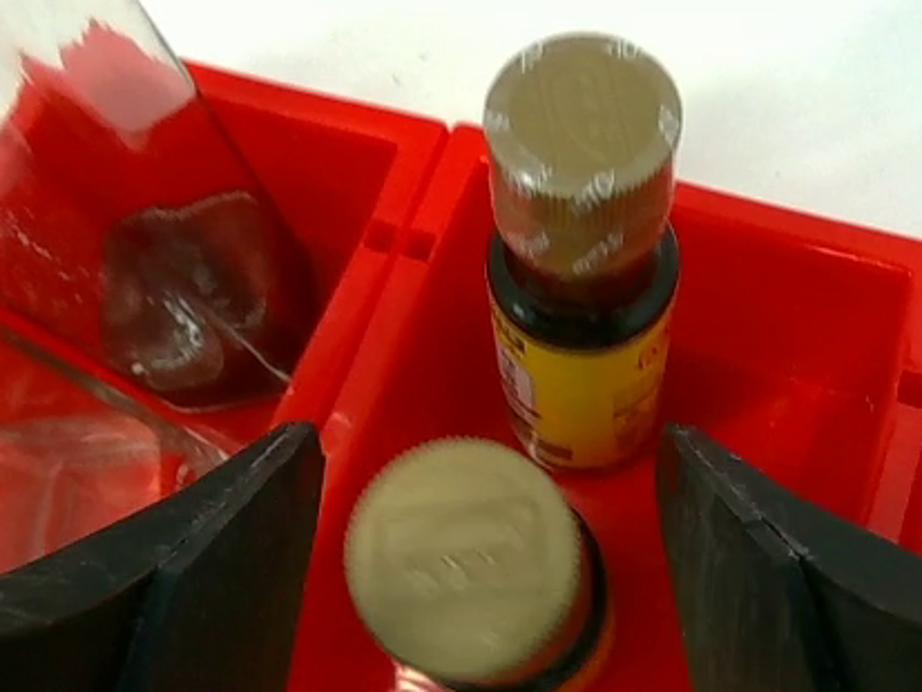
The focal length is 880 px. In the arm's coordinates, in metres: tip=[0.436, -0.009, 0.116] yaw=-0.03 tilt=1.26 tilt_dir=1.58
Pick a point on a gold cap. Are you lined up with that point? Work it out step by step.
Gold cap: at (463, 536)
Where the gripper would land, going straight down: (532, 541)
Error right in the picture ≈ 0.004 m
Error up in the picture ≈ -0.023 m
Picture right, in the arm's axes = (cos(yaw), sin(yaw)) = (cos(-0.03), sin(-0.03)) = (1.000, -0.030)
Picture up, in the arm's axes = (-sin(yaw), cos(yaw)) = (0.030, 1.000)
Move = error right * picture right + error up * picture up = 0.004 * (1.000, -0.030) + (-0.023) * (0.030, 1.000) = (0.003, -0.023) m
Goal = tip + move = (0.436, -0.009) + (0.003, -0.023) = (0.439, -0.032) m
Length of the move = sqrt(0.003^2 + (-0.023)^2) = 0.023 m
Lined up (within 0.02 m)? 0.023 >= 0.02, so no
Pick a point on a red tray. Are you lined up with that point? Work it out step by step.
Red tray: at (811, 322)
Where the gripper would land, going straight down: (532, 541)
Error right in the picture ≈ 0.072 m
Error up in the picture ≈ 0.042 m
Picture right, in the arm's axes = (cos(yaw), sin(yaw)) = (cos(-0.03), sin(-0.03)) = (1.000, -0.030)
Picture up, in the arm's axes = (-sin(yaw), cos(yaw)) = (0.030, 1.000)
Move = error right * picture right + error up * picture up = 0.072 * (1.000, -0.030) + 0.042 * (0.030, 1.000) = (0.073, 0.040) m
Goal = tip + move = (0.436, -0.009) + (0.073, 0.040) = (0.509, 0.031) m
Length of the move = sqrt(0.073^2 + 0.040^2) = 0.083 m
Lined up (within 0.02 m)? 0.083 >= 0.02, so no
